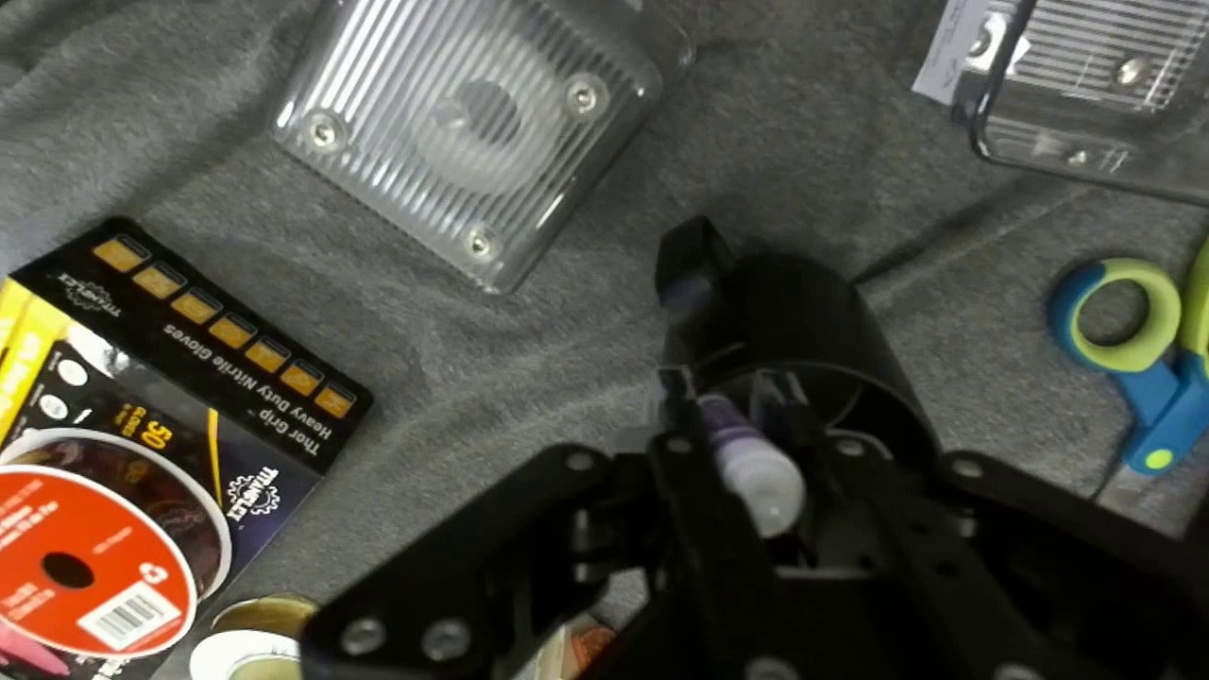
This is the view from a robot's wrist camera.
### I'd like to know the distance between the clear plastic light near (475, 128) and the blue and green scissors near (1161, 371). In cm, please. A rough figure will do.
29 cm

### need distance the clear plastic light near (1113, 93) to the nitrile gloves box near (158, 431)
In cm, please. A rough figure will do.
34 cm

